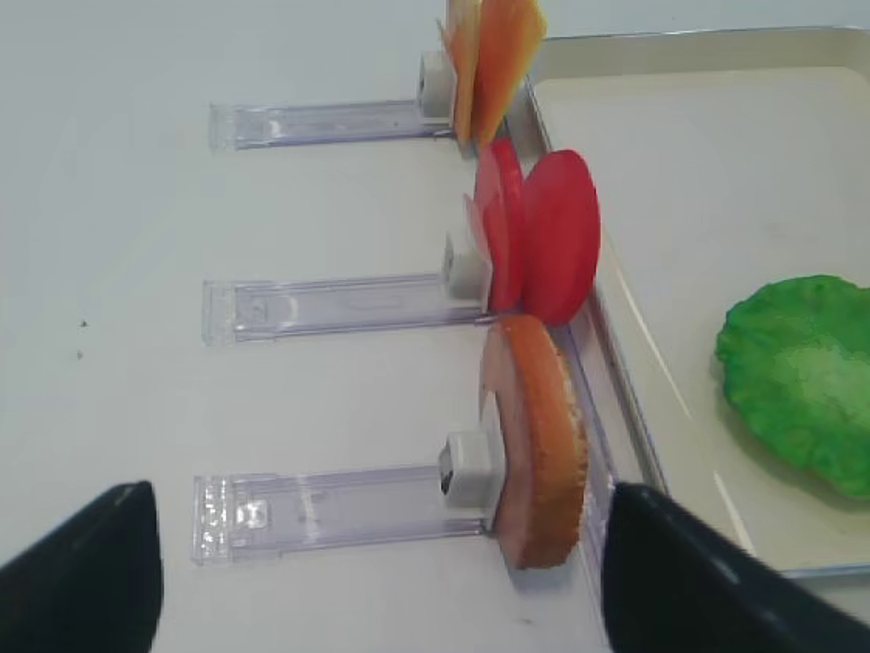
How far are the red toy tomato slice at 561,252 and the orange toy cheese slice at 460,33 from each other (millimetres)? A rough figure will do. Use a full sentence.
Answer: The orange toy cheese slice at 460,33 lies at a distance from the red toy tomato slice at 561,252 of about 167 millimeters.
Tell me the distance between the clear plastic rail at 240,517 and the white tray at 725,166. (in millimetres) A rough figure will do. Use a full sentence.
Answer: The Euclidean distance from the clear plastic rail at 240,517 to the white tray at 725,166 measures 351 millimeters.
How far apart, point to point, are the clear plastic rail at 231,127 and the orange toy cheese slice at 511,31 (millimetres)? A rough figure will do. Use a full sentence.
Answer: The vector from the clear plastic rail at 231,127 to the orange toy cheese slice at 511,31 has a length of 184 millimeters.
